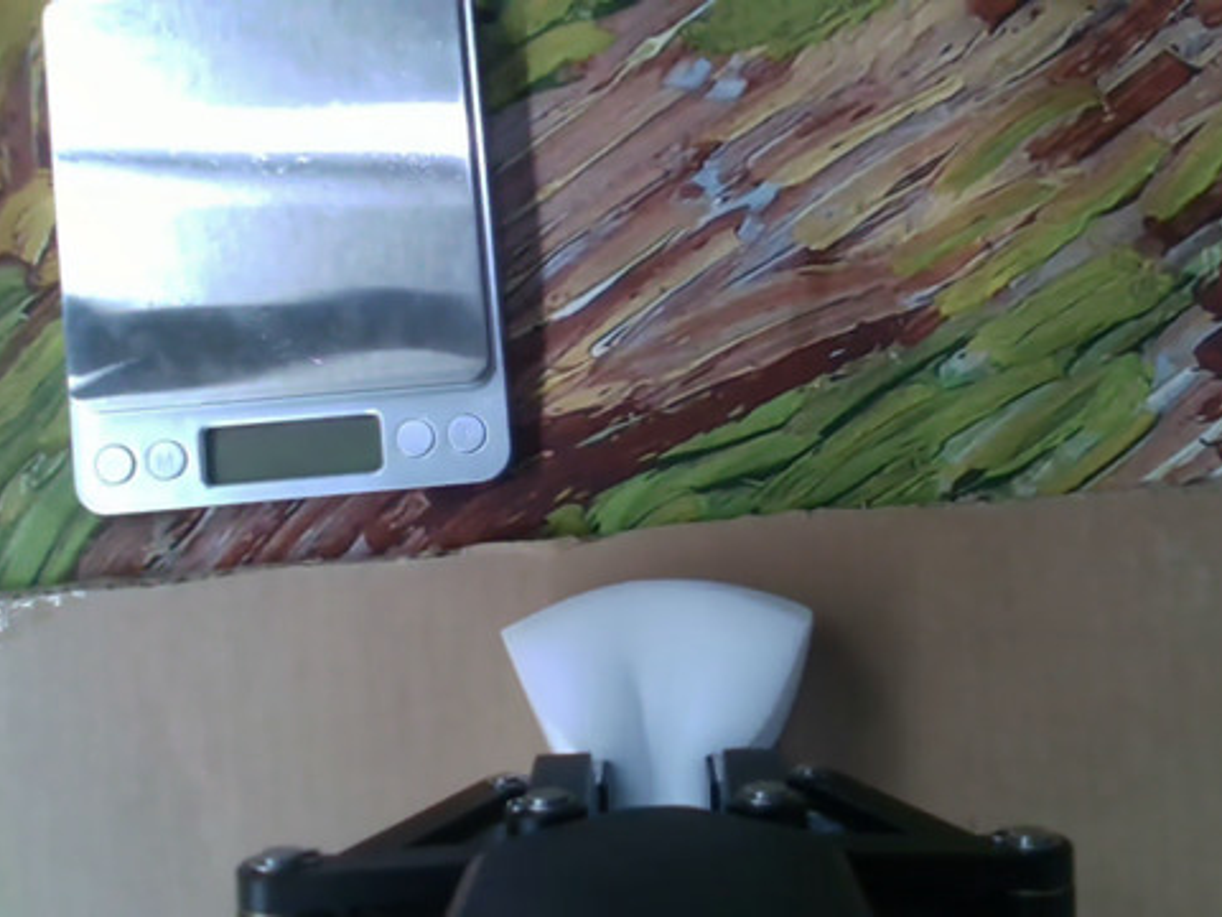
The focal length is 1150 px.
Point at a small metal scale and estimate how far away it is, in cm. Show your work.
Pixel: (271, 174)
Opposite edges: (61, 259), (491, 228)
Apparent span = sqrt((491 - 61)**2 + (259 - 228)**2) = 431 px
Physical span ~ 10.3 cm
Depth = focal length * physical span / apparent span = 1150 * 10.3 / 431 = 27.5 cm
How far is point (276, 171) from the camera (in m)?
0.278
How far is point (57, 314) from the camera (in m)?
0.289
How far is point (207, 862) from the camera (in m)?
0.280
